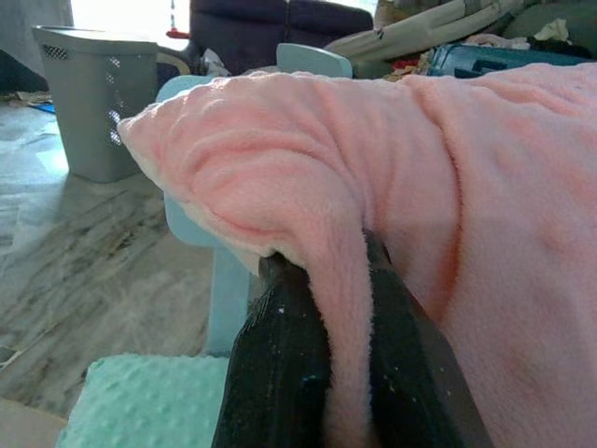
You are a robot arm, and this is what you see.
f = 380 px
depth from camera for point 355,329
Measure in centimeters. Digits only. 5.9
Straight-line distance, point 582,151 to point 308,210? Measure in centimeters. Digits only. 9.8
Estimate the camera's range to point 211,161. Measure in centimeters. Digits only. 10.7
